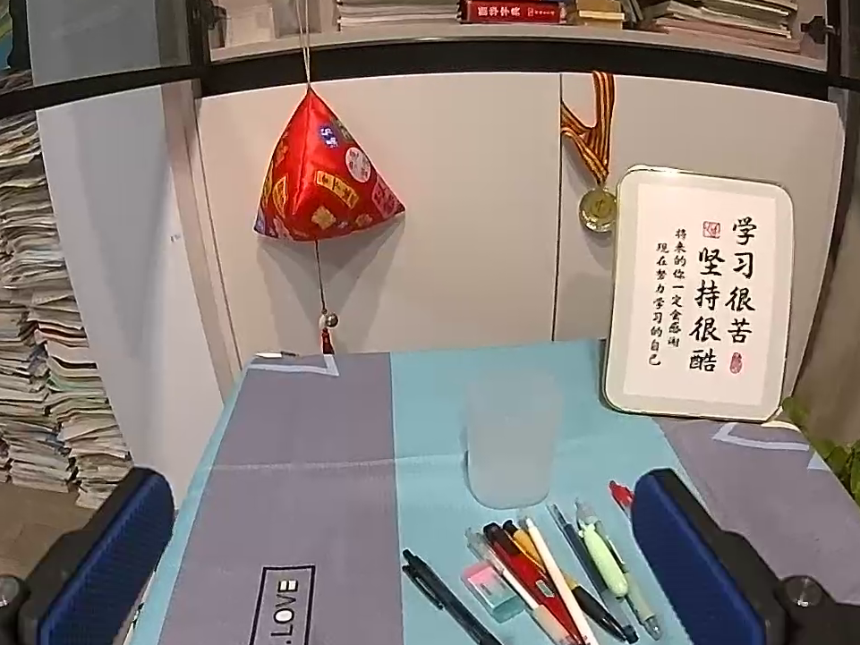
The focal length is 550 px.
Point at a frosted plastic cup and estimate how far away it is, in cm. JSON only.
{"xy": [513, 409], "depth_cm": 37.8}
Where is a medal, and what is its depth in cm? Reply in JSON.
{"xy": [592, 138], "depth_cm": 71.7}
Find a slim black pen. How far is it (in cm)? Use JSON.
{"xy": [418, 570], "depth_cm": 36.0}
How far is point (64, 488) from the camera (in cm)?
109.5
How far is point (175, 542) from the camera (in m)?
0.382
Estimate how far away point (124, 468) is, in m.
1.037
